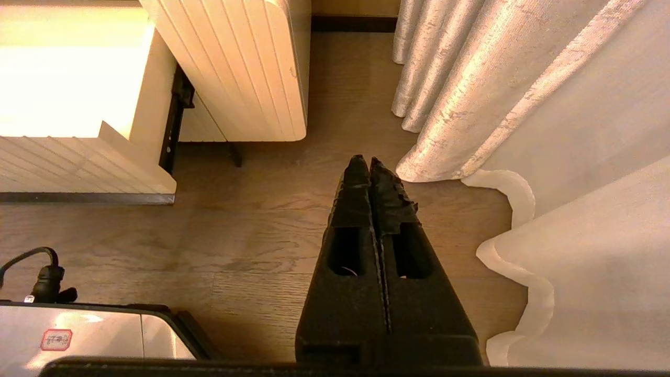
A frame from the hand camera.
Distance of the spot at pixel <380, 64> from the lens? Round it.
89 cm.
How far into the scene is the spot at pixel <148, 325>, counting from the camera? Round it.
44 cm.
Between the spot at pixel <289, 17> and the spot at pixel <187, 73>, which is further from where the shot was taken?
The spot at pixel <187, 73>.
Which of the spot at pixel <614, 145> and the spot at pixel <302, 288> is the camera farther from?
The spot at pixel <302, 288>.
